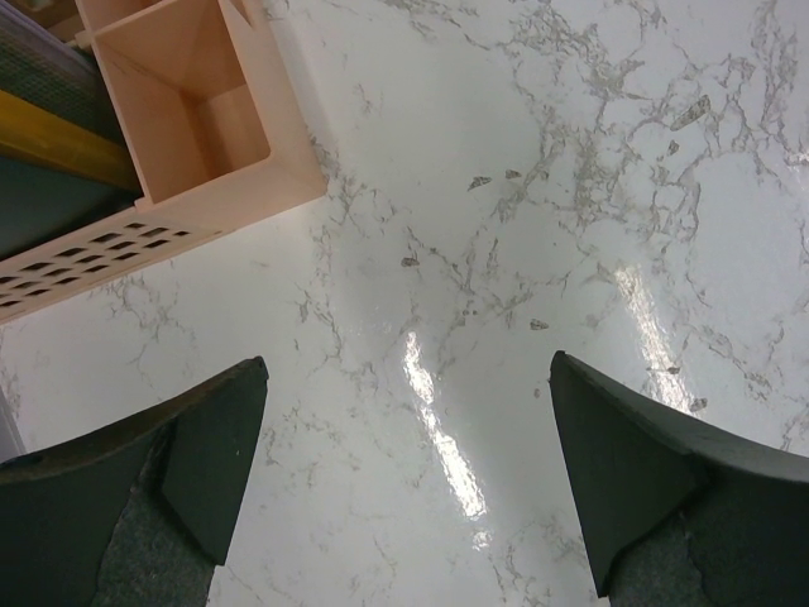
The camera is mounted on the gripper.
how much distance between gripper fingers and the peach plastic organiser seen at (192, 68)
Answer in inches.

It's 8.9 inches.

